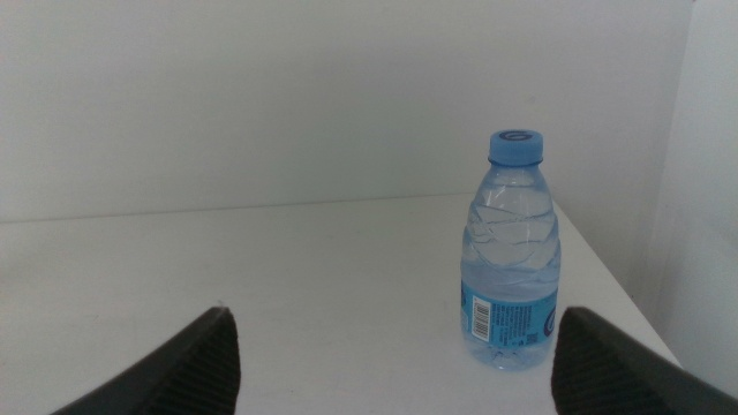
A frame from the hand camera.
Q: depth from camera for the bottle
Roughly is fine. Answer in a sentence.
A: In camera coordinates, the bottle has a depth of 34 centimeters.
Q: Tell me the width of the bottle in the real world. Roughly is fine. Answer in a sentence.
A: For the bottle, the width is 6 centimeters.
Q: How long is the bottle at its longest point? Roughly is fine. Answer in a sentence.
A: End to end, the bottle spans about 16 centimeters.
